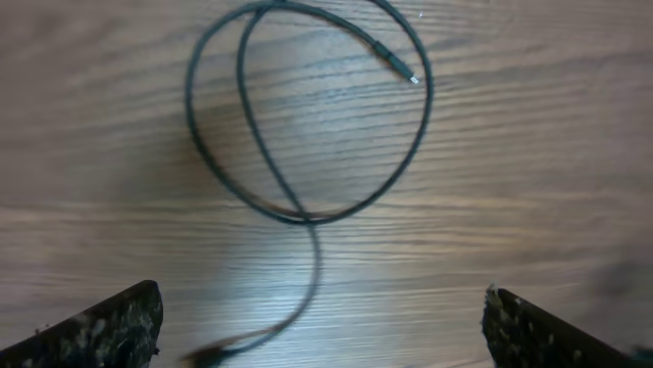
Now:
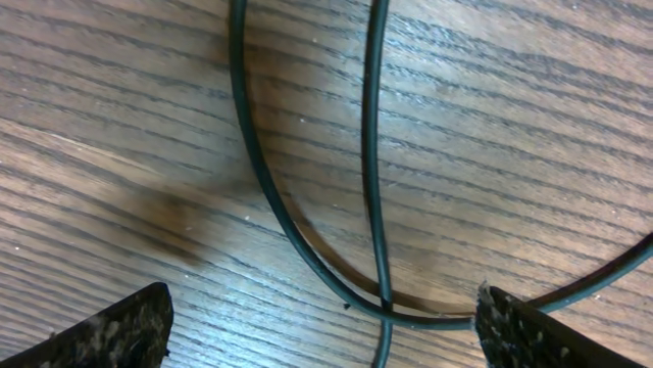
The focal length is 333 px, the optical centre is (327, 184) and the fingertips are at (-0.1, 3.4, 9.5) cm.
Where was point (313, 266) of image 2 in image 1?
[267, 216]
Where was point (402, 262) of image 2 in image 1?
[306, 198]
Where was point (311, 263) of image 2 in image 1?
[264, 213]
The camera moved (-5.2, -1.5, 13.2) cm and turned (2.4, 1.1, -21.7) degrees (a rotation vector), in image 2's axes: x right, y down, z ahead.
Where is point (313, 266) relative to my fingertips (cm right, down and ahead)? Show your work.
Same point in image 1: (267, 216)
Lens distortion: small
Without the rotation = (267, 216) rotated by (-2.4, -1.1, 21.7) degrees = (250, 204)
Parallax in x = 250 - 313 = -63 px
Pixels from centre = 250 - 327 = -77 px
Depth = (focal length * move right - pixels from centre * move ahead) / parallax = (333 * (-5.2) - (-77) * 13.2) / (-63) = (-1731.6 - (-1016.4)) / (-63) = -715.2 / (-63) = 11.4 cm
Right of the camera = (x - centre x) * depth / focal length = (313 - 327) * 11.4 / 333 = -0.5 cm
Down from the camera = (y - centre y) * depth / focal length = (266 - 184) * 11.4 / 333 = 2.8 cm
Offset = (right, down, depth) - fingertips = (-0.5, 2.8, 11.4) - (-0.1, 3.4, 9.5) = (-0.4, -0.6, 1.9) cm
Would the fingertips close on that exact spot? no
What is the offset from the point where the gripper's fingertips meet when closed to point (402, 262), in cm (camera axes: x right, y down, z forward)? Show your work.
Same point in image 1: (306, 198)
Lens distortion: small
Without the rotation = (306, 198) rotated by (-2.4, -1.1, 21.7) degrees = (293, 202)
Parallax in x = 293 - 402 = -109 px
Pixels from centre = 293 - 327 = -34 px
Depth = (focal length * move right - pixels from centre * move ahead) / parallax = (333 * (-5.2) - (-34) * 13.2) / (-109) = (-1731.6 - (-448.8)) / (-109) = -1282.8 / (-109) = 11.8 cm
Right of the camera = (x - centre x) * depth / focal length = (402 - 327) * 11.8 / 333 = 2.7 cm
Down from the camera = (y - centre y) * depth / focal length = (262 - 184) * 11.8 / 333 = 2.8 cm
Offset = (right, down, depth) - fingertips = (2.7, 2.8, 11.8) - (-0.1, 3.4, 9.5) = (2.8, -0.6, 2.3) cm
Would the fingertips close on that exact spot? no
